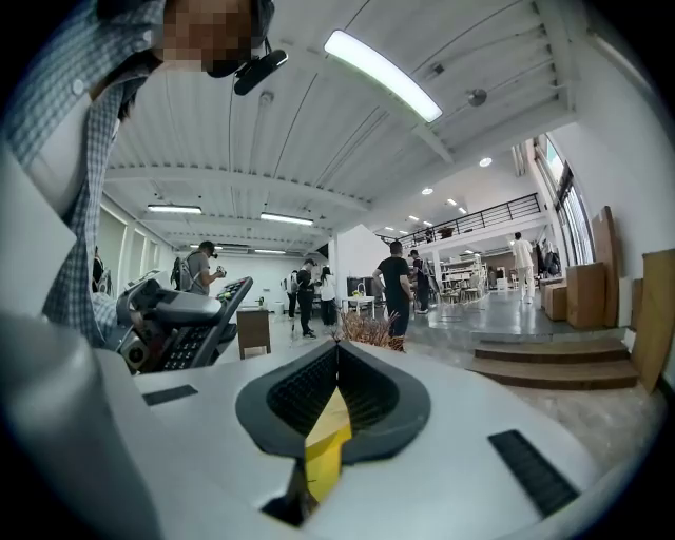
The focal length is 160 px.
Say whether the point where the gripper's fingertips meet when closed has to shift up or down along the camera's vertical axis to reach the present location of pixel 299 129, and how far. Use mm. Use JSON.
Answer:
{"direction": "up", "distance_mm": 1683}

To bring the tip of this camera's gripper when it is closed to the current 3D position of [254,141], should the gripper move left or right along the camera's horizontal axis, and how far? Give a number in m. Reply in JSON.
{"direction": "left", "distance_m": 1.053}

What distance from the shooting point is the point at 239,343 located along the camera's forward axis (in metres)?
2.09

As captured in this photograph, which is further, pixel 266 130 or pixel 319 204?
pixel 319 204

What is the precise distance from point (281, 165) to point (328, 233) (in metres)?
2.89

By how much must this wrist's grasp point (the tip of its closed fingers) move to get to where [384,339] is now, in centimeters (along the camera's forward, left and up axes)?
(28.2, -12.9, -13.6)

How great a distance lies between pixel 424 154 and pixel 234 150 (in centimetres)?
267.2

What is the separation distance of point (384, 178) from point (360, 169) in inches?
20.71

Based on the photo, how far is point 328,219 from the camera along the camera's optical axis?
4.31m

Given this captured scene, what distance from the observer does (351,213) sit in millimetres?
3949

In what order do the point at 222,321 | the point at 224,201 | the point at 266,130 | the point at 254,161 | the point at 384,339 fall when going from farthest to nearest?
the point at 224,201, the point at 254,161, the point at 266,130, the point at 384,339, the point at 222,321

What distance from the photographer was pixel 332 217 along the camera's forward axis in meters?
4.20

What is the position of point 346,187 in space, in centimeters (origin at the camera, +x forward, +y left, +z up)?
(284.6, -16.8, 150.0)

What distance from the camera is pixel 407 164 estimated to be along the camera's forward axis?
2.15 meters

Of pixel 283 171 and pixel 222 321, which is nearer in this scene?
pixel 222 321

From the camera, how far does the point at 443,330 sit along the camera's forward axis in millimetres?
2075

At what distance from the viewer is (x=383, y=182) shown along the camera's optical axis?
8.884ft

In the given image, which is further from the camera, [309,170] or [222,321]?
[309,170]

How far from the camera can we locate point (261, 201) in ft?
10.34

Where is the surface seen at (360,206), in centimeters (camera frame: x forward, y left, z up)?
(325.4, -47.8, 127.8)

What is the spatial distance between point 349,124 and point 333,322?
4249mm

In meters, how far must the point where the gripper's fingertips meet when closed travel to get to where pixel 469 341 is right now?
2.62

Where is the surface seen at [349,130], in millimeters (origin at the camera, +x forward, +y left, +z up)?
(1594, -146, 1650)

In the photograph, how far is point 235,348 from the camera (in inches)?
93.83

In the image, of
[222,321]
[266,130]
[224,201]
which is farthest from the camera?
[224,201]

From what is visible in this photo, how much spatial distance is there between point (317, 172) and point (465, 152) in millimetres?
2220

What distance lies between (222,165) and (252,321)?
8.044 feet
